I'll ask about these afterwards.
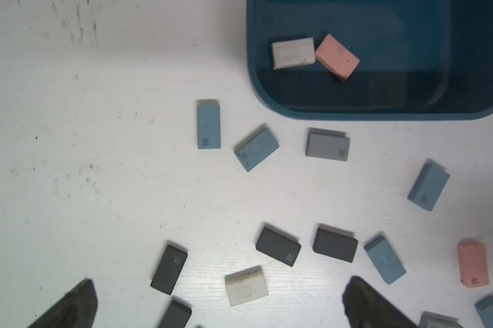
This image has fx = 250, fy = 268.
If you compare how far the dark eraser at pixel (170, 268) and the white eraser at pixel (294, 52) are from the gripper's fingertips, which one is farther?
the white eraser

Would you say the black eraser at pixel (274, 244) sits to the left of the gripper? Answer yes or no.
no

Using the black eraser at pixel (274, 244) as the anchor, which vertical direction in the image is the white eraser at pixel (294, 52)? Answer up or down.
up

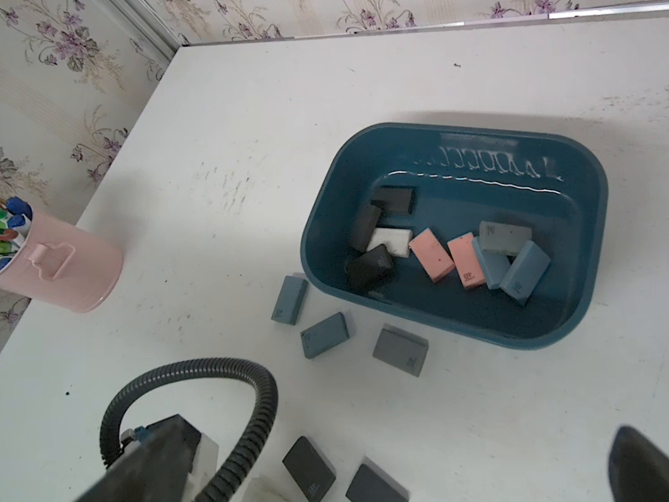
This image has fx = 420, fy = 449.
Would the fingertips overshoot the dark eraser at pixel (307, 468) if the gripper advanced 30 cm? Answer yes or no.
yes

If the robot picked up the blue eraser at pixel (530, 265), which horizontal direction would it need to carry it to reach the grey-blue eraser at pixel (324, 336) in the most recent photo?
left

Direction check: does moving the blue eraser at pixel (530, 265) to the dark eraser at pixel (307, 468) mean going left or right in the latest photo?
left

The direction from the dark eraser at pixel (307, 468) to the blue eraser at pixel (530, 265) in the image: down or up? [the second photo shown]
up

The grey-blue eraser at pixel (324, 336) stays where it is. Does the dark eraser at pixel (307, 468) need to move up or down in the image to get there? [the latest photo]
up

